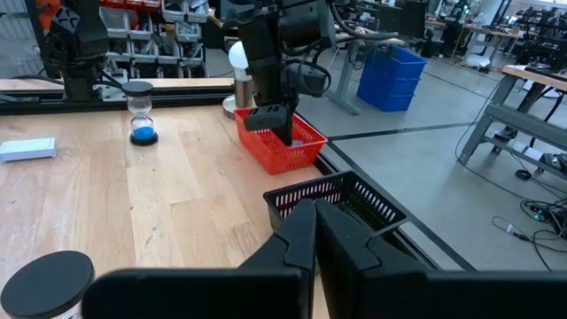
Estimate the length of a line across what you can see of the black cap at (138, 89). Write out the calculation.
Physical size ≈ 4.4 cm
Endpoints: (122, 89), (152, 89)
Size in the image = 152 - 122 = 30 px
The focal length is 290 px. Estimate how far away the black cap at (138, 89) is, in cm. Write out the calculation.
Depth = focal length × physical size / size in the image = 290 × 4.4 / 30 = 42.5 cm
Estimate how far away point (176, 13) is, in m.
1.89
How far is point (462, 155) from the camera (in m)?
2.43
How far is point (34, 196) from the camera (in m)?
0.36
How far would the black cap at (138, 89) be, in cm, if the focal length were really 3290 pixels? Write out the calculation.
Depth = focal length × physical size / size in the image = 3290 × 4.4 / 30 = 482.5 cm
